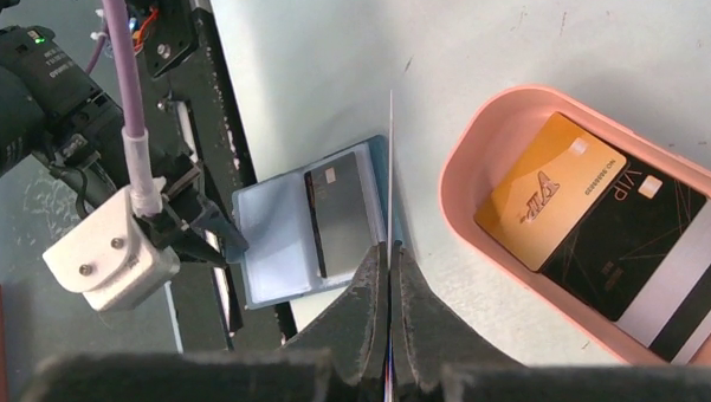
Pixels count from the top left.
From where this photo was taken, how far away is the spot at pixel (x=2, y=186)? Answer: 71.8 centimetres
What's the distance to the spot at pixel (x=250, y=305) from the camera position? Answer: 43.6 centimetres
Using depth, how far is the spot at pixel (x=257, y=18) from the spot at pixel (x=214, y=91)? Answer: 8.0 centimetres
